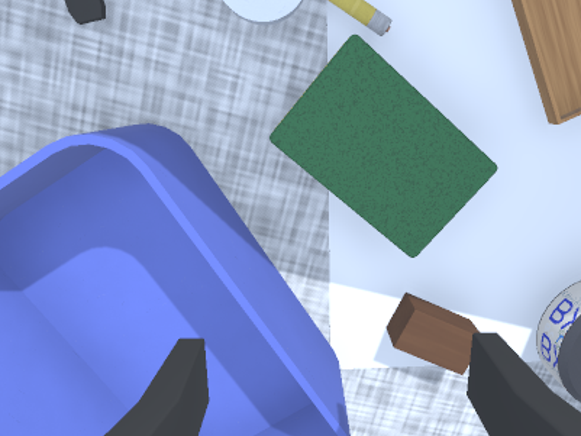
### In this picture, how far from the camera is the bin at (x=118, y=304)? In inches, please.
11.5in.

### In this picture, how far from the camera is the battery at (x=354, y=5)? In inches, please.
9.3in.

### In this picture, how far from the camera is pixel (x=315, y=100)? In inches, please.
8.8in.

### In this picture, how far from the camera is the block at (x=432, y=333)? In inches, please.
10.7in.

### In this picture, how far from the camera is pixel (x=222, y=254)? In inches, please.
8.4in.

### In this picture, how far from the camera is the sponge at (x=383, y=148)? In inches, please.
9.1in.

